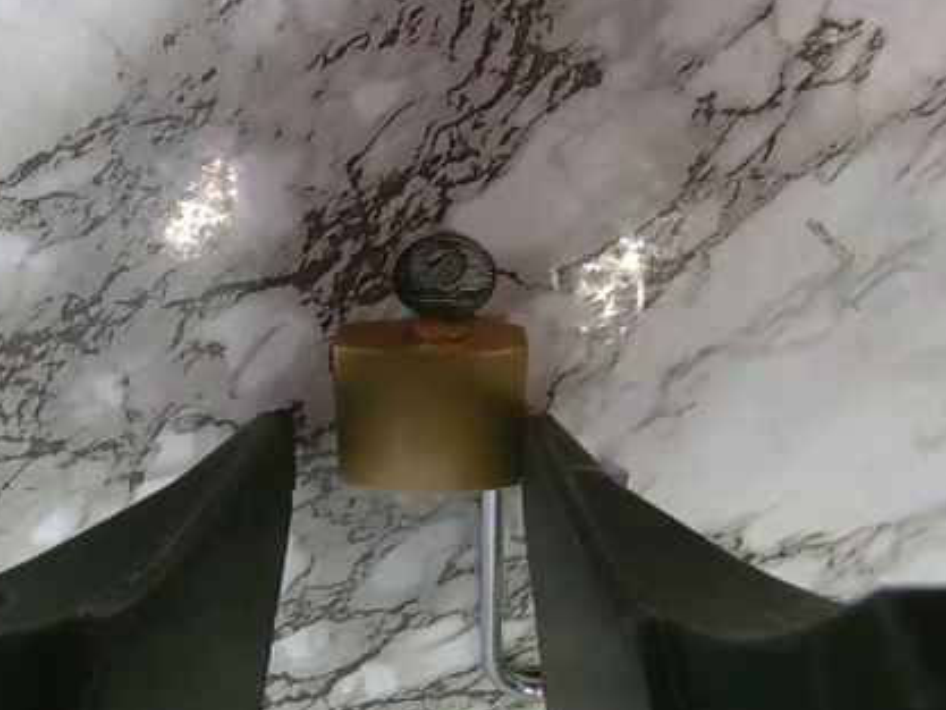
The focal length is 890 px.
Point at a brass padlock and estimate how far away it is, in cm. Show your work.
Location: (429, 386)
Endpoints: (429, 237), (429, 491)
Size in the image = 491 - 237 = 254 px
True size ≈ 4.0 cm
Distance from the camera = focal length × true size / size in the image = 890 × 4.0 / 254 = 14.0 cm
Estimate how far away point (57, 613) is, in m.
0.070
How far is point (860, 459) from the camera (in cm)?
15.7
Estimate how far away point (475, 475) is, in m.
0.142
